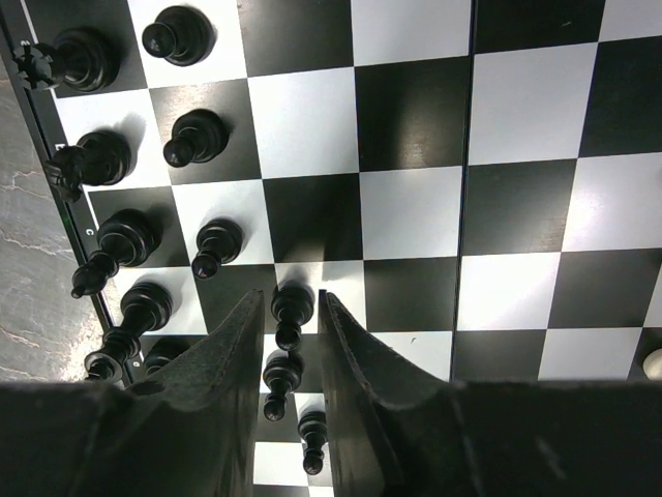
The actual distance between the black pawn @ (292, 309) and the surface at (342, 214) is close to 4 centimeters.
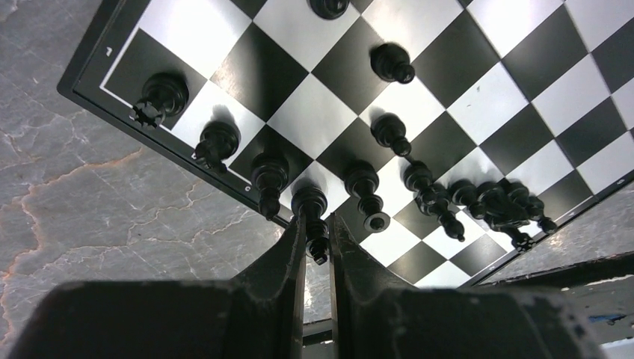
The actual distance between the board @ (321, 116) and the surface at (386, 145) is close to 4 centimeters.
